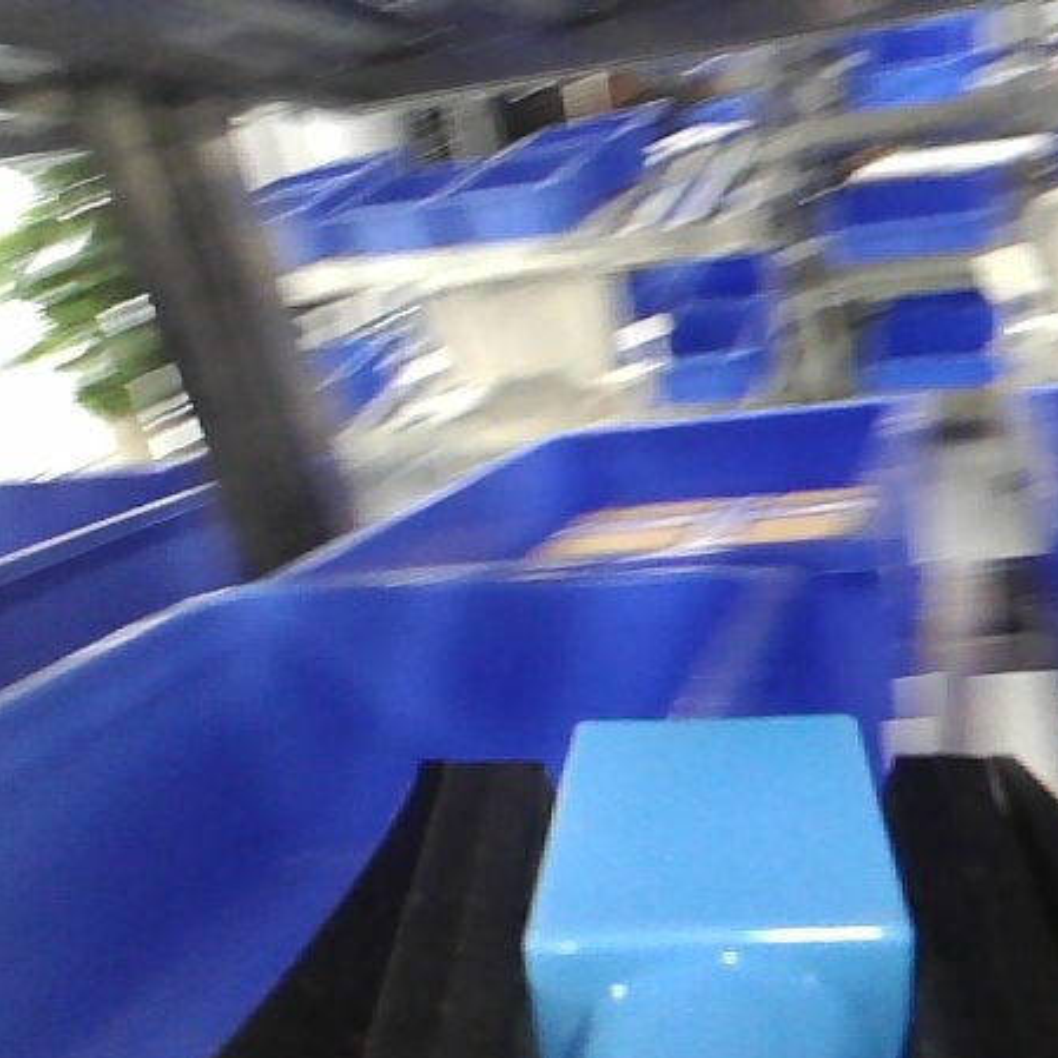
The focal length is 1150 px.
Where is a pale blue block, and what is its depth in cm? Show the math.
Pixel: (717, 922)
Edges: (531, 922), (908, 922)
Size in the image = 908 - 531 = 377 px
Actual size ≈ 2.7 cm
Distance from the camera = focal length * actual size / size in the image = 1150 * 2.7 / 377 = 8.2 cm
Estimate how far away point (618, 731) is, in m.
0.106
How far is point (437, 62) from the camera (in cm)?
87.5
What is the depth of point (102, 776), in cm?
52.4
